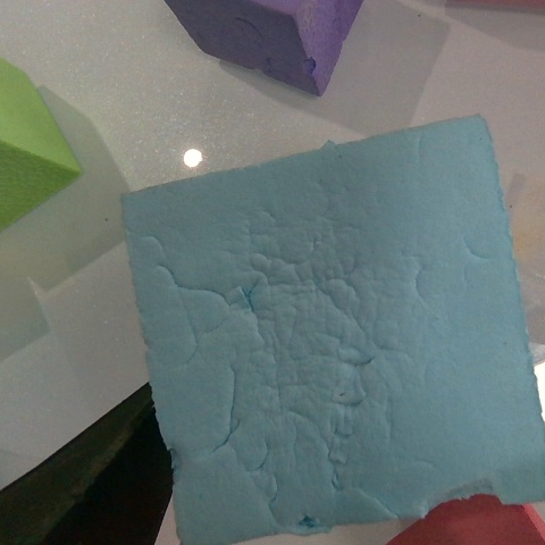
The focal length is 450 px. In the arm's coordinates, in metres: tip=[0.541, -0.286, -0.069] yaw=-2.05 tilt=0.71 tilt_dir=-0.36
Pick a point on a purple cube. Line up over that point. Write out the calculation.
Purple cube: at (287, 39)
Going straight down, the gripper lands at: (373, 374)
Offset right in the image ≈ -0.030 m
Offset up in the image ≈ 0.110 m
Image right, in the arm's axes = (cos(yaw), sin(yaw)) = (cos(-2.05), sin(-2.05)) = (-0.461, -0.887)
Image up, in the arm's axes = (-sin(yaw), cos(yaw)) = (0.887, -0.461)
Move = offset right × image right + offset up × image up = -0.030 × (-0.461, -0.887) + 0.110 × (0.887, -0.461) = (0.111, -0.024) m
Target = tip + move = (0.541, -0.286) + (0.111, -0.024) = (0.652, -0.310) m
Distance to move = √(0.111² + (-0.024)²) = 0.114 m
Lined up before the move (within 0.02 m)? 0.114 ≥ 0.02, so no
